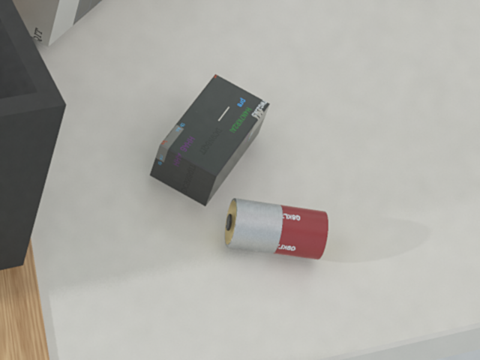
<question>What depth would a depth sensor at the camera report for the surface at (x=61, y=76)? Don't use digits.</question>
<answer>forty inches</answer>
<question>How far off is the battery seen at (x=276, y=229) from whoever took this picture? Don't use digits.</question>
<answer>thirty-seven inches</answer>
<question>Please report the distance between the lens and the surface at (x=113, y=189). Don't use digits.</question>
<answer>thirty-eight inches</answer>
<question>Guess how far the box seen at (x=209, y=139) is from the lens. Don't use digits.</question>
<answer>thirty-eight inches</answer>
